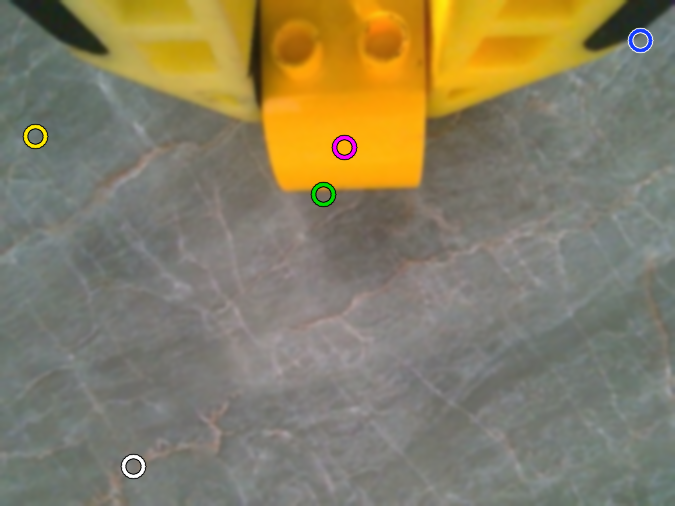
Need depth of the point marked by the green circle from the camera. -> 99 mm
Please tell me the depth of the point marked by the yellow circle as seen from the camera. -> 106 mm
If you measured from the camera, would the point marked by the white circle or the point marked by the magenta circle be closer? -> the point marked by the magenta circle
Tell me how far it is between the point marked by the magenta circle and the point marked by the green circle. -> 19 mm
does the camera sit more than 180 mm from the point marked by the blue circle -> no
